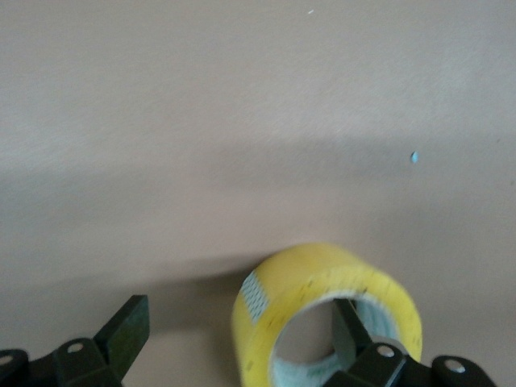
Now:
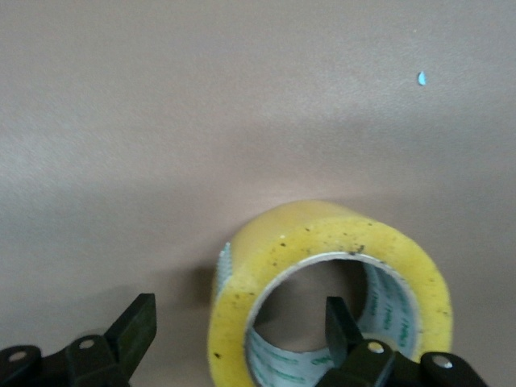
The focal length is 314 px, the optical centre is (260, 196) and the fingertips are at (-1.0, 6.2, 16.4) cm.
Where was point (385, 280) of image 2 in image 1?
[375, 318]
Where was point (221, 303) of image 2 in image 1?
[258, 326]
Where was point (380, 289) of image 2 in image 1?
[369, 324]
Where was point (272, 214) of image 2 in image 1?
[294, 254]
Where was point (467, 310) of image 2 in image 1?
[429, 340]
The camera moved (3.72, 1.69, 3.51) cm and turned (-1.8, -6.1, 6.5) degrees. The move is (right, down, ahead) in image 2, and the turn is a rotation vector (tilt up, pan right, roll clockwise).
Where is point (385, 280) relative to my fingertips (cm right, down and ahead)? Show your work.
Match in image 1: (375, 318)
Lens distortion: small
With the camera's turn undone = (375, 318) rotated by (1.8, 6.1, -6.5) degrees = (426, 296)
Disparity in x = 426 − 385 = 41 px
Pixels from centre = 426 − 260 = 166 px
Depth = (focal length × move right − pixels from centre × move ahead) ÷ disparity = (314 × 3.72 − 166 × 3.51) ÷ 41 = (1168.08 − 582.66) ÷ 41 = 585.42 ÷ 41 = 14.3 cm
Right of the camera = (x − centre x) × depth ÷ focal length = (385 − 260) × 14.3 ÷ 314 = 5.7 cm
Down from the camera = (y − centre y) × depth ÷ focal length = (280 − 196) × 14.3 ÷ 314 = 3.8 cm
From the fingertips = (right, down, depth) − fingertips = (5.7, 3.8, 14.3) − (-1.0, 6.2, 16.4) = (6.7, -2.4, -2.1) cm
Between the fingers? no
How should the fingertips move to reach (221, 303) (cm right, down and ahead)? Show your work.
Match in image 1: (258, 326)
Lens distortion: small
With the camera's turn undone = (258, 326) rotated by (1.8, 6.1, -6.5) degrees = (305, 313)
Disparity in x = 305 − 221 = 84 px
Pixels from centre = 305 − 260 = 45 px
Depth = (focal length × move right − pixels from centre × move ahead) ÷ disparity = (314 × 3.72 − 45 × 3.51) ÷ 84 = (1168.08 − 157.95) ÷ 84 = 1010.13 ÷ 84 = 12.0 cm
Right of the camera = (x − centre x) × depth ÷ focal length = (221 − 260) × 12.0 ÷ 314 = -1.5 cm
Down from the camera = (y − centre y) × depth ÷ focal length = (303 − 196) × 12.0 ÷ 314 = 4.1 cm
From the fingertips = (right, down, depth) − fingertips = (-1.5, 4.1, 12.0) − (-1.0, 6.2, 16.4) = (-0.5, -2.1, -4.4) cm
Between the fingers? no
